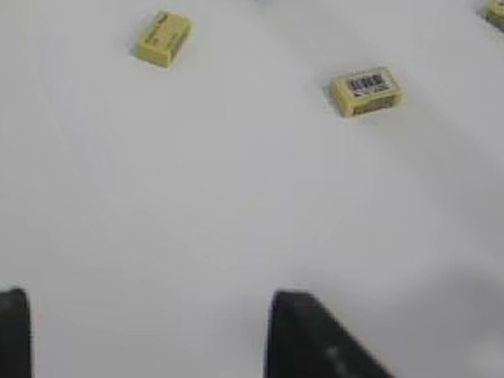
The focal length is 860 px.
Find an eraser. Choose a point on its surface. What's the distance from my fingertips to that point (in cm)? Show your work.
Where the fingertips would meet: pixel (143, 348), depth ≈ 12.0 cm
Eraser: pixel (364, 91), depth ≈ 45.1 cm
Ahead = object depth − fingertip depth = 45.1 − 12.0 = 33.1 cm
Right of the fingertips ≈ 12.2 cm
Down from the fingertips ≈ -4.8 cm
Straight-line distance = √(ahead² + right² + down²) = √(33.1² + 12.2² + (-4.8)²) = 35.6 cm
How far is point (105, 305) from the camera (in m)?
0.382
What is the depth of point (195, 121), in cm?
45.3
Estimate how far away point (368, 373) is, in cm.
9.3
